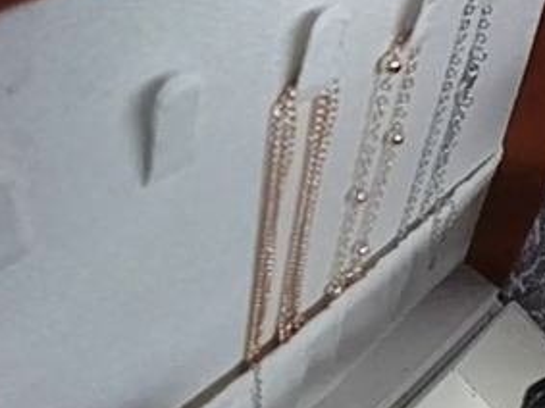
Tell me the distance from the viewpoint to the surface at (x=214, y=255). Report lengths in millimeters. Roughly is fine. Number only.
111
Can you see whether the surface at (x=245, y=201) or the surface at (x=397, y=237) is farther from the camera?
surface at (x=397, y=237)
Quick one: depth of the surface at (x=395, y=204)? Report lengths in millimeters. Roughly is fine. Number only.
156
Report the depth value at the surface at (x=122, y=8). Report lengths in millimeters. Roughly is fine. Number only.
68
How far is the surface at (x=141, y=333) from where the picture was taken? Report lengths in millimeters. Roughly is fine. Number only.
110
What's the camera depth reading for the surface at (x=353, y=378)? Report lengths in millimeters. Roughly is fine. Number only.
199
